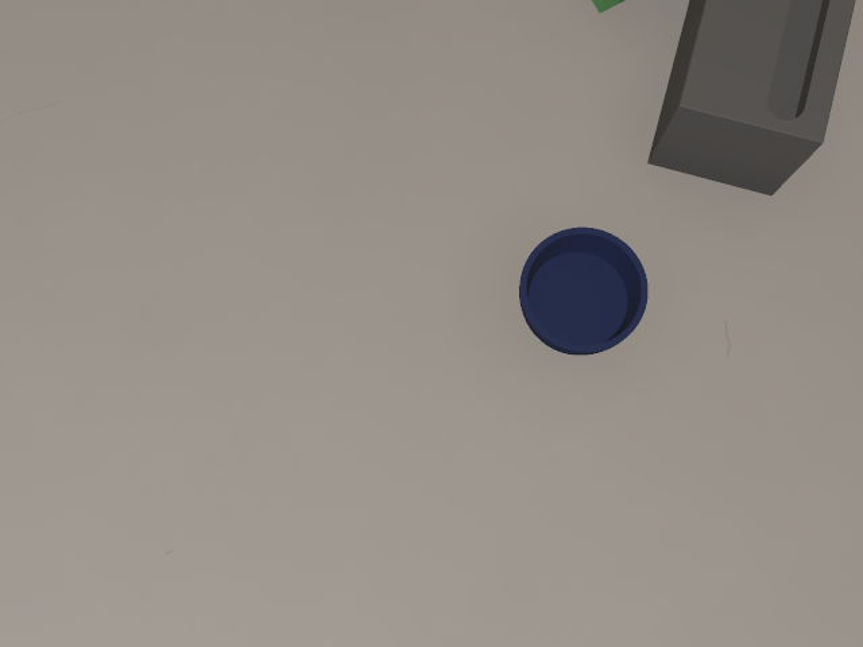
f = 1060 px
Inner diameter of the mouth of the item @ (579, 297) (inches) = 2.0
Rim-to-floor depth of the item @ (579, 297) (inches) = 0.9
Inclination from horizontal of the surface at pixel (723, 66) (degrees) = 0
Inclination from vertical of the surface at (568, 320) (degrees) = 90
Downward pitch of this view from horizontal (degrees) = 79
